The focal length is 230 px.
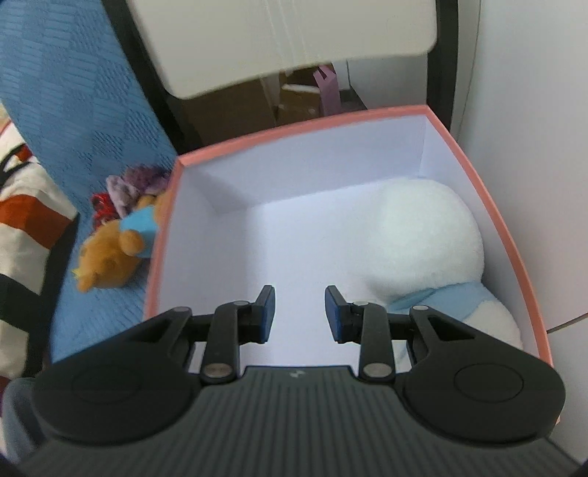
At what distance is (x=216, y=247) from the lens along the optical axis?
284mm

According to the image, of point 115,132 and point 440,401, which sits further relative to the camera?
point 115,132

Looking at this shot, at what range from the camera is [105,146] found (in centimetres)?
24.1

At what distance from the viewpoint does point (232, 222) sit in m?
0.300

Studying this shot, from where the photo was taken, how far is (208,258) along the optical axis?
10.61 inches

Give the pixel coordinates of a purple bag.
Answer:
(327,88)

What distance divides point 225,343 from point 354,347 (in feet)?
0.549

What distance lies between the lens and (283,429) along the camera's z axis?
0.038 metres

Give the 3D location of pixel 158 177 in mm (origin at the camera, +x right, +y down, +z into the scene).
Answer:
(-203, -98, 300)

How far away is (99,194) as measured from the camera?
0.314 metres

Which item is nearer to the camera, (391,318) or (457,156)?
(391,318)

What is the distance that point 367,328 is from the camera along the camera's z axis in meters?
0.079

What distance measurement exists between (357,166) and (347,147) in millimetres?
31

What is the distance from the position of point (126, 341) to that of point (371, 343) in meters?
0.086

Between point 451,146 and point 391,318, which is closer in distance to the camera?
point 391,318

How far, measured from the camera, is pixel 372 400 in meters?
0.044

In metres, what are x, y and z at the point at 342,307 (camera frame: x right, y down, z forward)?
(0.024, 0.031, 0.102)

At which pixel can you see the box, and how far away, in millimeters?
[301, 128], 210 millimeters

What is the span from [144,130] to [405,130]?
324 millimetres
